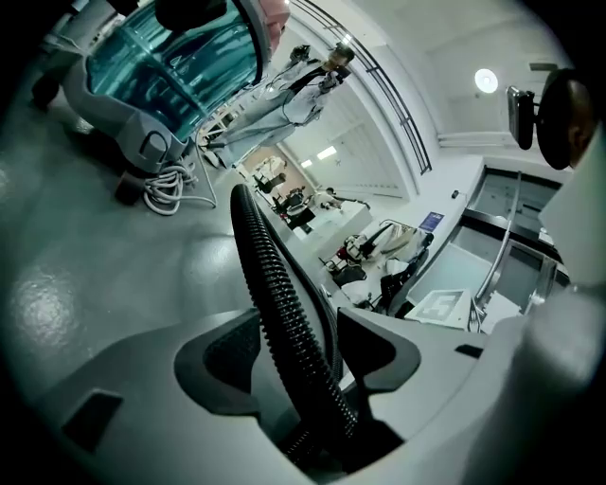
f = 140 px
(1) Any idea how far pixel x=346, y=290 is from pixel x=384, y=222? Report lengths in m.
Solution: 1.65 metres
(2) How far away does pixel x=177, y=155 sit from the point where this was shot? Report lengths in m.
Solution: 0.23 metres
(3) In this photo, does pixel x=352, y=219 lie less than 7 metres from the point the shot was taken from?
Solution: yes
